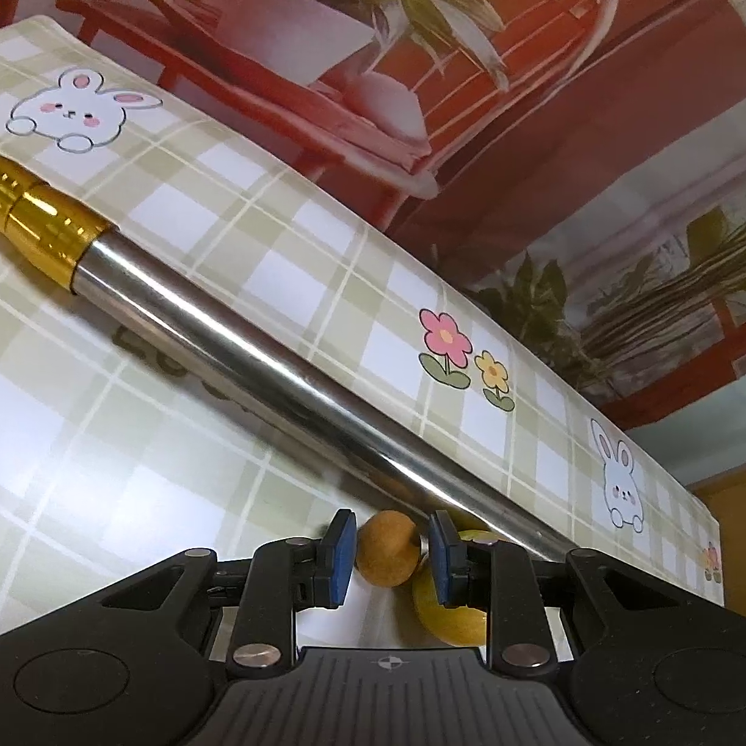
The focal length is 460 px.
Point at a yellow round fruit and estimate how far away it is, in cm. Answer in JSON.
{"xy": [387, 544], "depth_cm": 16.2}
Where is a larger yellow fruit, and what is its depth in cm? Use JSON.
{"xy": [462, 626], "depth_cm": 15.5}
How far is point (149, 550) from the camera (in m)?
0.130
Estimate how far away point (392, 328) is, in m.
0.244
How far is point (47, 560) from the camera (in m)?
0.107
